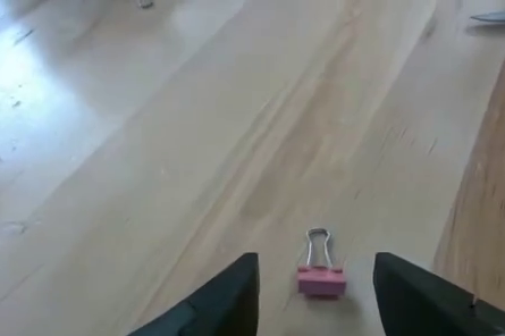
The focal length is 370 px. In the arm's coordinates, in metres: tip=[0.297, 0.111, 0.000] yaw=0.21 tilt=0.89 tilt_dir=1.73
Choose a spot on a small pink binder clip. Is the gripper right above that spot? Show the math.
Small pink binder clip: at (319, 279)
Spot straight below the gripper: (319, 286)
Offset right in the image ≈ 0.000 m
Offset up in the image ≈ 0.002 m
Image right, in the arm's axes = (cos(yaw), sin(yaw)) = (cos(0.21), sin(0.21)) = (0.978, 0.208)
Image up, in the arm's axes = (-sin(yaw), cos(yaw)) = (-0.208, 0.978)
Move = offset right × image right + offset up × image up = 0.000 × (0.978, 0.208) + 0.002 × (-0.208, 0.978) = (0.000, 0.002) m
Goal = tip + move = (0.297, 0.111) + (0.000, 0.002) = (0.297, 0.113) m
Length of the move = √(0.000² + 0.002²) = 0.002 m
Lined up (within 0.02 m)? 0.002 < 0.02, so yes
